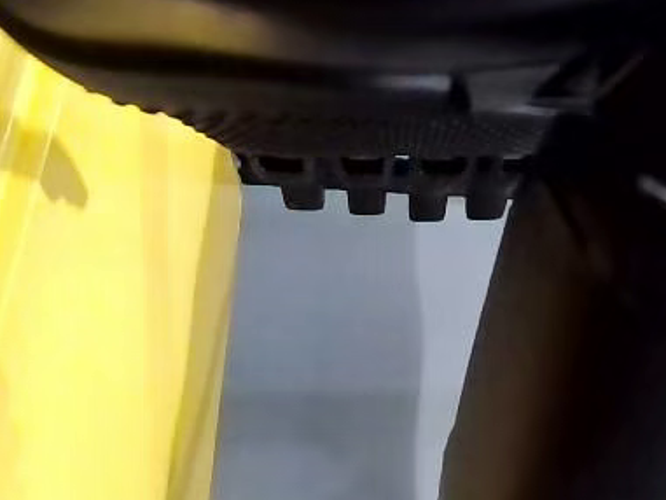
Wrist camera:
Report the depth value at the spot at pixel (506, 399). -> approx. 5.9 cm
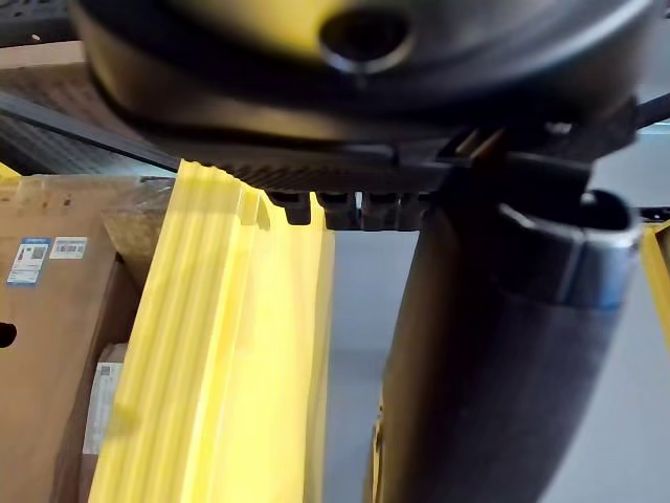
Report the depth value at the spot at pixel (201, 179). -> approx. 18.7 cm
